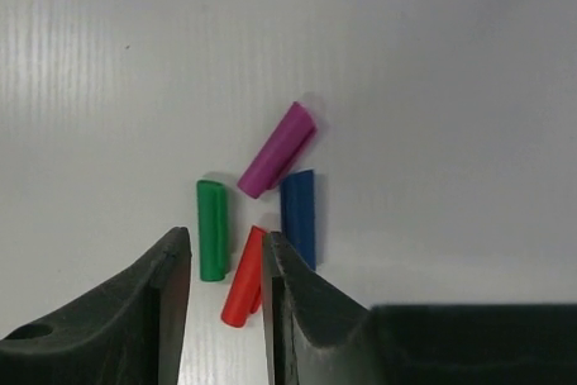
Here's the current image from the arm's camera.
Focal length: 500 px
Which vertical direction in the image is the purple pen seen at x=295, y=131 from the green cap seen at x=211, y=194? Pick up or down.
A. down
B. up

B. up

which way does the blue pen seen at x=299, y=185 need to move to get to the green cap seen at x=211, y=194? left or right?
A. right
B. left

B. left

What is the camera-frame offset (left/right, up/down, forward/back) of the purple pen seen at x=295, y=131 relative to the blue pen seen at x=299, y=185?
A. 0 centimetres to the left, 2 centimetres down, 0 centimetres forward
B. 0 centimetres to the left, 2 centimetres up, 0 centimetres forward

B. 0 centimetres to the left, 2 centimetres up, 0 centimetres forward

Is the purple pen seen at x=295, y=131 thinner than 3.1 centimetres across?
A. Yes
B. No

A. Yes

